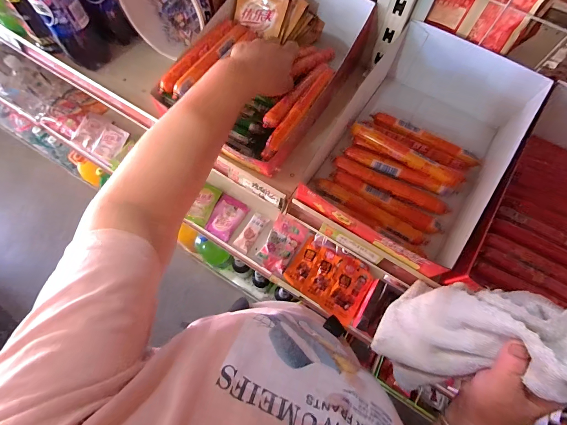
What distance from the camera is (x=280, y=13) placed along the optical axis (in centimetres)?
42.2

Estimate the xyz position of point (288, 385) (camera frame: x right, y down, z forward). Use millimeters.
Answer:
(4, 153, 255)

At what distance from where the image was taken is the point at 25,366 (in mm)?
162

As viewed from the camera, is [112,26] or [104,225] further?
[112,26]

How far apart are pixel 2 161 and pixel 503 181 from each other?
7.037ft

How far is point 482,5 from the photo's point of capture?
0.357 meters

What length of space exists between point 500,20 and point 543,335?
0.362 meters

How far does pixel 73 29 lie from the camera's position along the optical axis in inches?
16.18

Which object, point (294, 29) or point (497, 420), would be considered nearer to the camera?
point (497, 420)

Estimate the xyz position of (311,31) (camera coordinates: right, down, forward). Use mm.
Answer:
(46, -293, 465)

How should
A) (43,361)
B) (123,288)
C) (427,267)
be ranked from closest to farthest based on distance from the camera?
(43,361), (123,288), (427,267)

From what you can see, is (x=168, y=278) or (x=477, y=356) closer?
(x=477, y=356)

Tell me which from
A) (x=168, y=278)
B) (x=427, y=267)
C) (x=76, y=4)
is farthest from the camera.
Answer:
(x=168, y=278)

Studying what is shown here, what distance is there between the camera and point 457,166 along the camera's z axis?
39.4cm

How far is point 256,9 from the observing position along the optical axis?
43.0 cm

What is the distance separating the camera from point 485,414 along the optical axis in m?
0.260

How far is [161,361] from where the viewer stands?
225 millimetres

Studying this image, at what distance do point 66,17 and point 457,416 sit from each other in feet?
2.231

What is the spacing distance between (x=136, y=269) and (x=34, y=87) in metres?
1.001

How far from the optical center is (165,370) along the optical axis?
0.730 ft

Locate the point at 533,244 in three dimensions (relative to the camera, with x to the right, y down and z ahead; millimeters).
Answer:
(302, 39, 348)

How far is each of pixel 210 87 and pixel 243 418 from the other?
299 millimetres

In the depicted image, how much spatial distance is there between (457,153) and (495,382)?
11.05 inches
